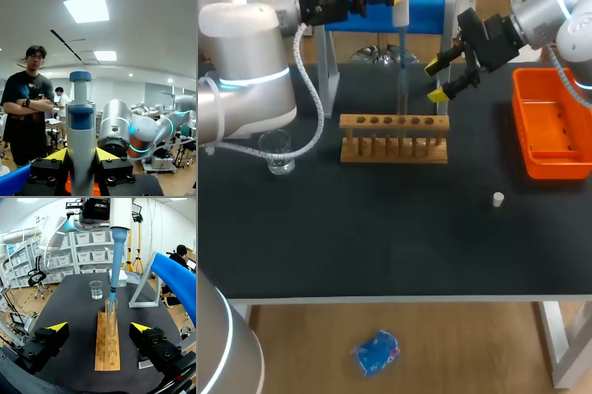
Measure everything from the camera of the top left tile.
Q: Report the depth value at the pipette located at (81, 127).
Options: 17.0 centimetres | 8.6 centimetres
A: 8.6 centimetres
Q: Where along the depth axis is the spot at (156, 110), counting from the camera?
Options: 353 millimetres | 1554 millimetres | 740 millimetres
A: 1554 millimetres
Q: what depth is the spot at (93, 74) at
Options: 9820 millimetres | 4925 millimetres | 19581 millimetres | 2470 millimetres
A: 4925 millimetres
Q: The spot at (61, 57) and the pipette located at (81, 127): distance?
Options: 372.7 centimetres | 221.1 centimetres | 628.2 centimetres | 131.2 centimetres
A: 372.7 centimetres
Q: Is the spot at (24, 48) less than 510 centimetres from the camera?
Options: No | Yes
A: Yes
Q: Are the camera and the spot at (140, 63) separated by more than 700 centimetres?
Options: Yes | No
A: No
